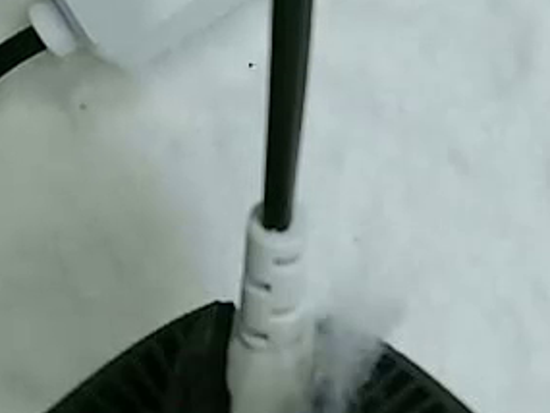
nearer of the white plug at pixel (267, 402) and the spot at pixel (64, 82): the white plug at pixel (267, 402)
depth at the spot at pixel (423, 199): 17.0 centimeters
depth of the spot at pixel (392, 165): 17.1 centimeters
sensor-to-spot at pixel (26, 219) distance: 18.0 centimeters
